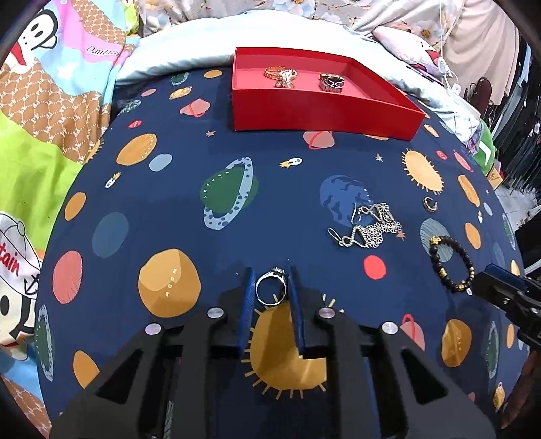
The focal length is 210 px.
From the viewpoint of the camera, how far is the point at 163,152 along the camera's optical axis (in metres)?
0.186

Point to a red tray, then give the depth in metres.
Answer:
(321, 115), 0.196 metres

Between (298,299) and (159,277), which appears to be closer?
(298,299)

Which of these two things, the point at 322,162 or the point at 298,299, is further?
the point at 322,162

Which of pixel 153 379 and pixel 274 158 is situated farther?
pixel 274 158

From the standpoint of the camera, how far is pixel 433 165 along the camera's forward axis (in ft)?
0.698

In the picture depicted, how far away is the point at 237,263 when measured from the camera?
0.133m

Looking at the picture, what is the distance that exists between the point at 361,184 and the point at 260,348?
16.0cm

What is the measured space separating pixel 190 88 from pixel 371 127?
0.918 feet

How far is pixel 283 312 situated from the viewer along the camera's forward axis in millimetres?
119

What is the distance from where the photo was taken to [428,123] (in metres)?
0.294

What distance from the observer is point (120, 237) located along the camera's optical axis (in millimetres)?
134

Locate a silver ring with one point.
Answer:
[261, 296]

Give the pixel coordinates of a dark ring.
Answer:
[331, 82]

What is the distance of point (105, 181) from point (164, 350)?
0.188 metres

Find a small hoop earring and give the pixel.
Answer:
[428, 205]

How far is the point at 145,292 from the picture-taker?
11.5 centimetres

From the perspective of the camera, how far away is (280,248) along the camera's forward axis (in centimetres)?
14.1

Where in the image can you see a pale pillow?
(176, 51)

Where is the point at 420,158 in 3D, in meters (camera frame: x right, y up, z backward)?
(0.197, 0.080, -0.214)

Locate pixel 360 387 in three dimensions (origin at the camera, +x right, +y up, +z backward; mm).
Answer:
(25, -47, -40)

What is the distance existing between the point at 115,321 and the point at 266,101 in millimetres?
223

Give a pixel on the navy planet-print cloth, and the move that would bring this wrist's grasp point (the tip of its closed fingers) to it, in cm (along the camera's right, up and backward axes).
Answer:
(210, 243), offset (-4.2, 1.8, -0.9)
